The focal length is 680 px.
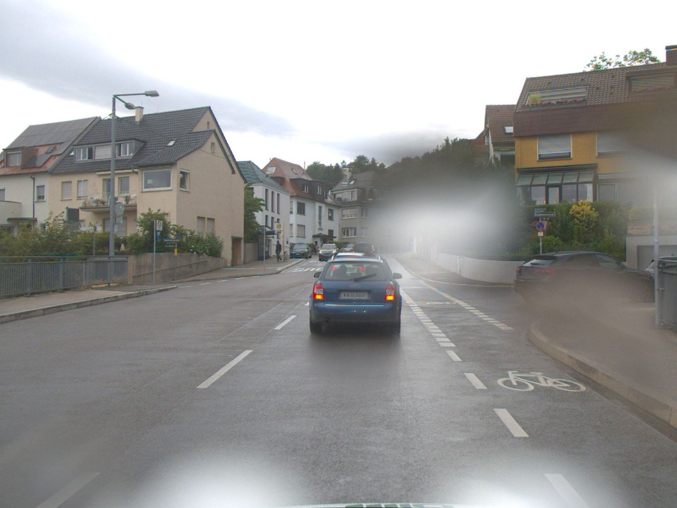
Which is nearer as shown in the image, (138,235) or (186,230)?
(138,235)

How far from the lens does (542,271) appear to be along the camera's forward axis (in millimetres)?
19111

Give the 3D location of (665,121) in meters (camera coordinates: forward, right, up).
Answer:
(36.73, 17.88, 6.90)

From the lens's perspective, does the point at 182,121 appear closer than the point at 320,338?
No

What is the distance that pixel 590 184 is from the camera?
38604 millimetres

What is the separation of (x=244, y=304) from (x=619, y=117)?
26.7m

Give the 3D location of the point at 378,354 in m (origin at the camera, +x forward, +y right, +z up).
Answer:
(10.46, 0.61, -1.47)

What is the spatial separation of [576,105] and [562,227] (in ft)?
26.7

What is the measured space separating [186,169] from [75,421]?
143ft

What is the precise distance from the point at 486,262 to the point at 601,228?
6049 mm

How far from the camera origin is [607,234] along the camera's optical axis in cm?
3373

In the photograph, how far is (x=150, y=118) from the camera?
57181 mm

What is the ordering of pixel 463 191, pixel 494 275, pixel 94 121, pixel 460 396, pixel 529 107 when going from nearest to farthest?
pixel 460 396, pixel 494 275, pixel 463 191, pixel 529 107, pixel 94 121

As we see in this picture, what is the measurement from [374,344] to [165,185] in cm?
4166

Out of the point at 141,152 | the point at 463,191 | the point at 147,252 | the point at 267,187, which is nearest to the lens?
the point at 463,191

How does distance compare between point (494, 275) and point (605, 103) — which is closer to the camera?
point (494, 275)

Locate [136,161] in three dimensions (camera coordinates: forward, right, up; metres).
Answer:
(51.93, -15.19, 6.61)

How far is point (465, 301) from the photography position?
21448 millimetres

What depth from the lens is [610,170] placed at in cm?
3778

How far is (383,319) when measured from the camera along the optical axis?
1186 centimetres

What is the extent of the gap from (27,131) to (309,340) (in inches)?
2313

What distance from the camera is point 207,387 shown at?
26.2 ft

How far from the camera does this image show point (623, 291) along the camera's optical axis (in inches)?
778
